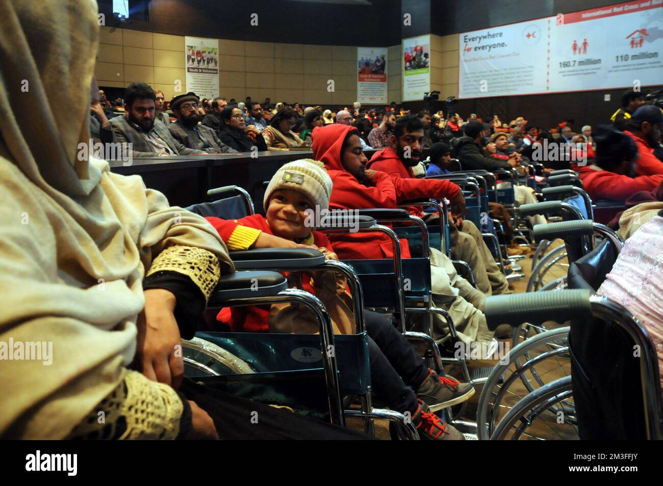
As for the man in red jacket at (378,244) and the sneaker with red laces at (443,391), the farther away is the man in red jacket.
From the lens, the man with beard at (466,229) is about 4.42 meters away.
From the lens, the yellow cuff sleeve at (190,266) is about 1.87 meters away.
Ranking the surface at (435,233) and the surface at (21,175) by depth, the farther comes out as the surface at (435,233).
